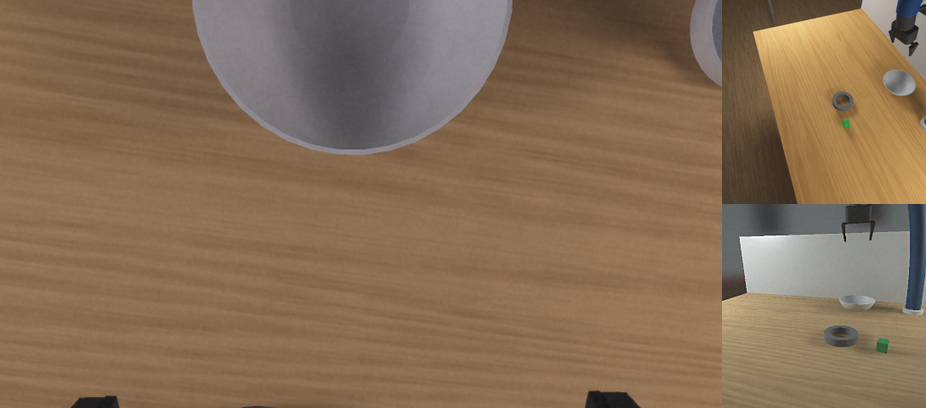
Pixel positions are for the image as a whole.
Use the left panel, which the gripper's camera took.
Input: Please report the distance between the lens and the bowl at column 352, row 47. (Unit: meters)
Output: 0.43 meters
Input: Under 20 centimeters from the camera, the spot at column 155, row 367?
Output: no
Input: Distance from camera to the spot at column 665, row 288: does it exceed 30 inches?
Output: no
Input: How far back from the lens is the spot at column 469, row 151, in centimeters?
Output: 45 centimeters
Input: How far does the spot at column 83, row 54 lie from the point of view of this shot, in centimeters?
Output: 42 centimeters
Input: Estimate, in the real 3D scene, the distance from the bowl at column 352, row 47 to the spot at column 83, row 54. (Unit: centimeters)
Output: 17 centimeters
